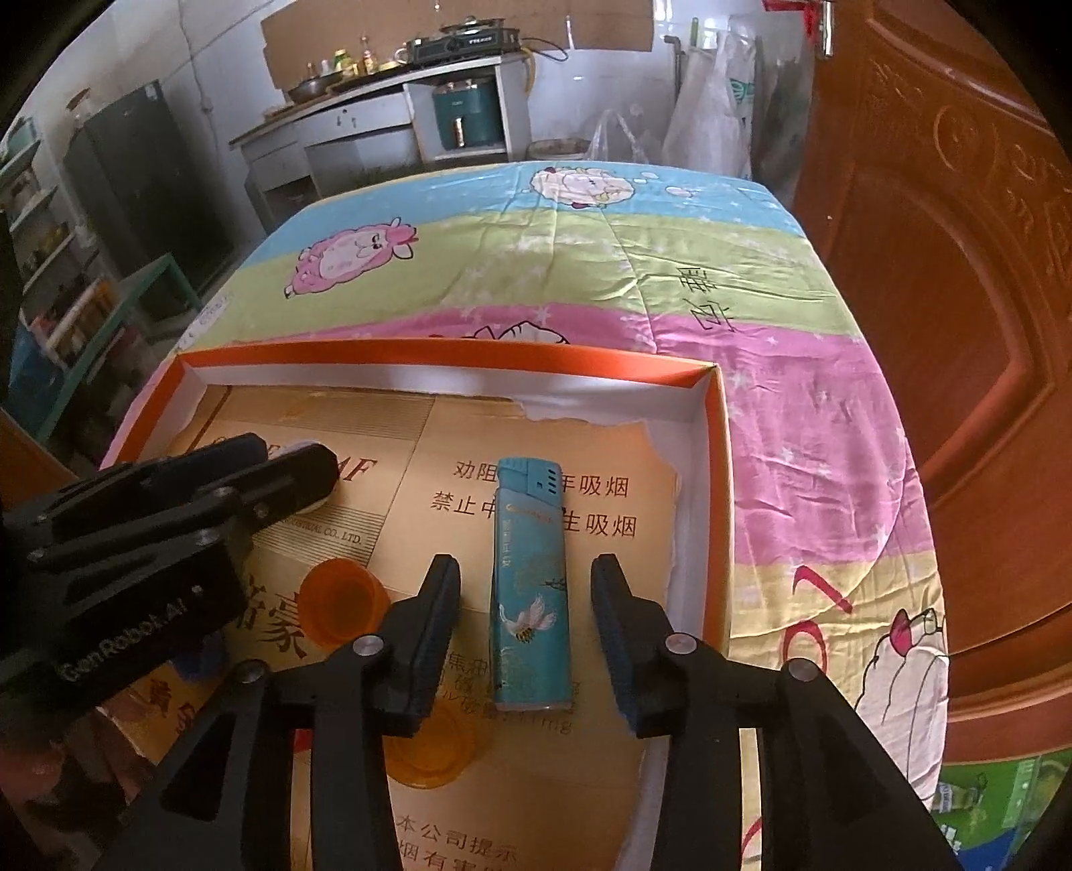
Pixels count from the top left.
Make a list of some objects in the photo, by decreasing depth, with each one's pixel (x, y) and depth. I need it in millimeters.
white kitchen cabinet: [374, 131]; 1188 mm
white plastic bag: [613, 139]; 804 mm
orange plastic cap: [340, 601]; 117 mm
blue lighter: [529, 635]; 107 mm
orange plastic cap: [444, 745]; 95 mm

